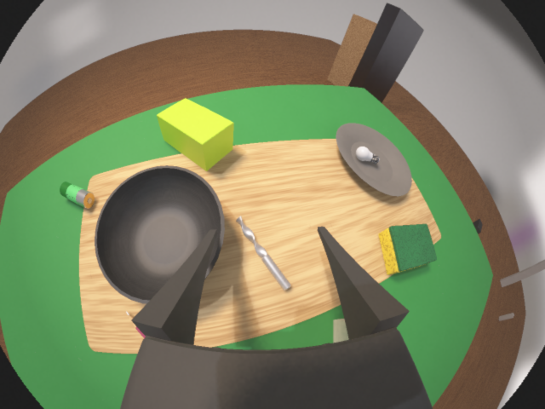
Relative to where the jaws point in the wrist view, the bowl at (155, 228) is 15 millimeters down.
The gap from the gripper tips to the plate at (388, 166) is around 263 millimeters.
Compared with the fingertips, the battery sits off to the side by 232 millimeters to the left.
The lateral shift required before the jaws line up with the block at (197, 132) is 74 millimeters to the left.
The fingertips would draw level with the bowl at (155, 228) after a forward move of 25 millimeters.
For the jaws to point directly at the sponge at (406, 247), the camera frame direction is down.
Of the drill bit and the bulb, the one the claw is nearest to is the drill bit.
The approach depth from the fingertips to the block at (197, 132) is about 80 millimeters.
